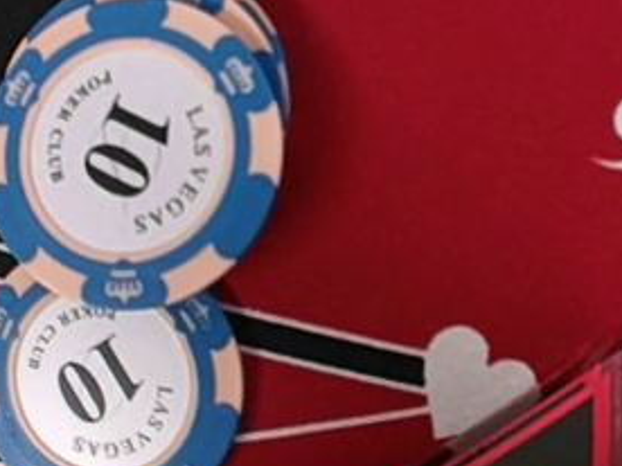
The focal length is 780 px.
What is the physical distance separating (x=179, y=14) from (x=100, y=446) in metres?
0.059

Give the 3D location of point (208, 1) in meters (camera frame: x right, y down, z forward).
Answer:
(-0.014, -0.030, 0.098)

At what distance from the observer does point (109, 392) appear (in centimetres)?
10.4

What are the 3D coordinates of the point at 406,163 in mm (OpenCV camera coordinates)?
(13, -10, 106)

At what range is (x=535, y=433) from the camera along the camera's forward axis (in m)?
0.098

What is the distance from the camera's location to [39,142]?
0.314 feet

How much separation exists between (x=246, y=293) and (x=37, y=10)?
0.053m

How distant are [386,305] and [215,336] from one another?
0.077ft

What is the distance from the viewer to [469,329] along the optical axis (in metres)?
0.105

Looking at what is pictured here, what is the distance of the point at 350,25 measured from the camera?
4.25 inches

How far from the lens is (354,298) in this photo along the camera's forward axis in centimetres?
10.6

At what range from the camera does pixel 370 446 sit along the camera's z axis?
0.342ft

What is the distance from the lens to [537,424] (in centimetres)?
9.9

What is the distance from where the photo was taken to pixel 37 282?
3.74 inches

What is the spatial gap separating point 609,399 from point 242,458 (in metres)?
0.051

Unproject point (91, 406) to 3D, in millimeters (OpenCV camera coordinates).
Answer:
(-31, 24, 104)

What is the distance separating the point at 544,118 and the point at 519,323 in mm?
29
